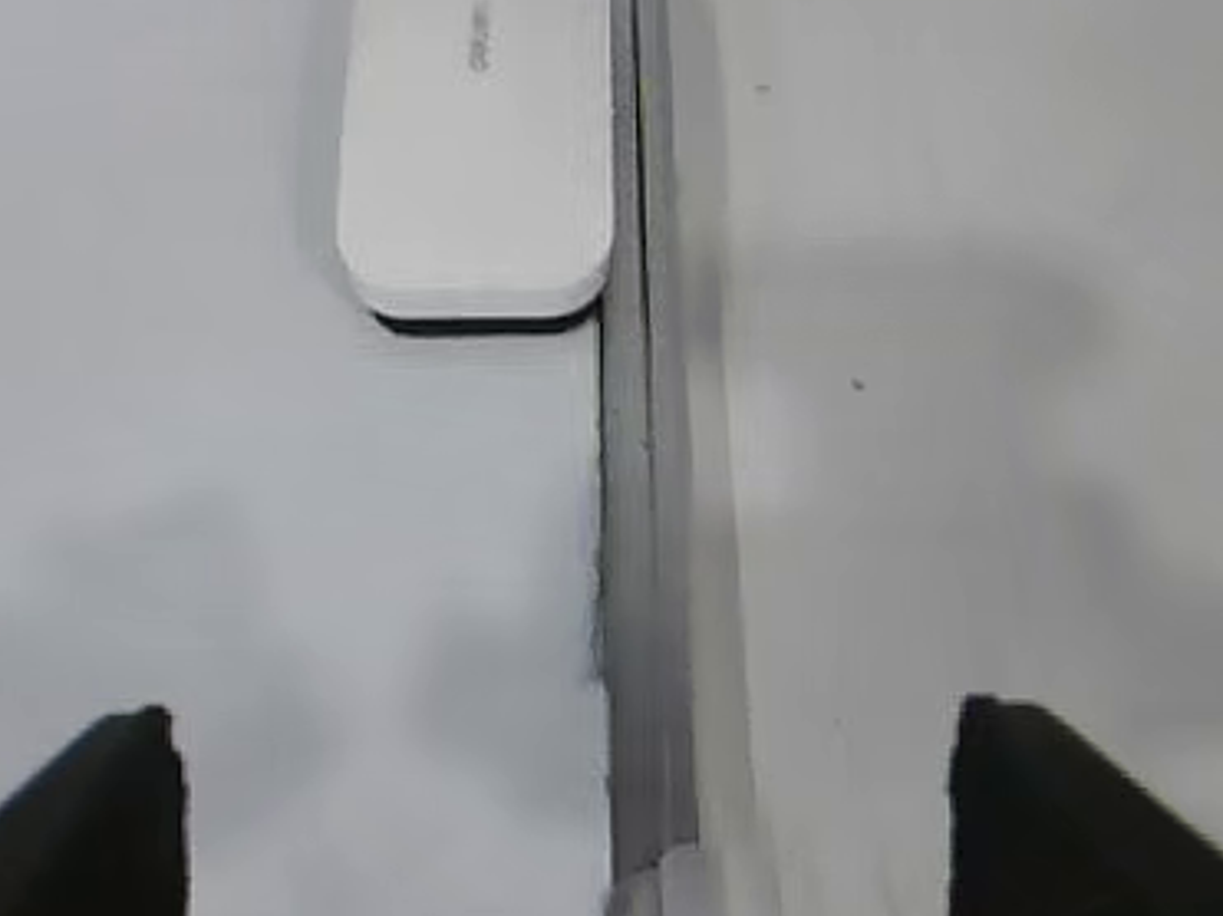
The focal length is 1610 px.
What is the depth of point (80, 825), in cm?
9.8
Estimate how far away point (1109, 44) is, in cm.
43.2
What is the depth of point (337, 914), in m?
0.299
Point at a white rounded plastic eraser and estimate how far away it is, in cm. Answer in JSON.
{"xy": [476, 140], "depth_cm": 36.0}
